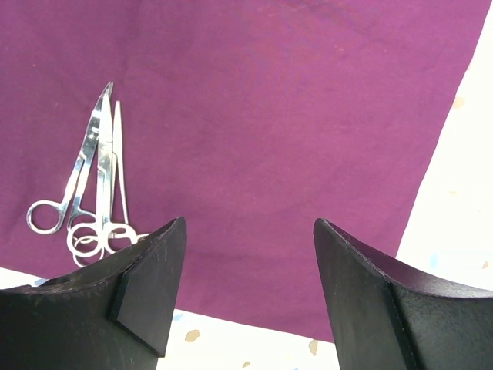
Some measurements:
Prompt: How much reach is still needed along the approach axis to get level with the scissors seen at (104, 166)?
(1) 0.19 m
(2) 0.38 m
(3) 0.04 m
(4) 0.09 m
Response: (4) 0.09 m

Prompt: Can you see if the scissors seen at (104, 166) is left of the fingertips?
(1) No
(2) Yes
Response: (2) Yes

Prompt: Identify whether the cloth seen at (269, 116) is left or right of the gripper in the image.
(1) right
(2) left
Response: (1) right

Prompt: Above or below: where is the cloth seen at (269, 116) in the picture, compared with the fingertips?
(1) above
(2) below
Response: (1) above

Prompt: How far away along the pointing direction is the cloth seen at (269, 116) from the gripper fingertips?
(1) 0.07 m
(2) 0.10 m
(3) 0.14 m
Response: (3) 0.14 m

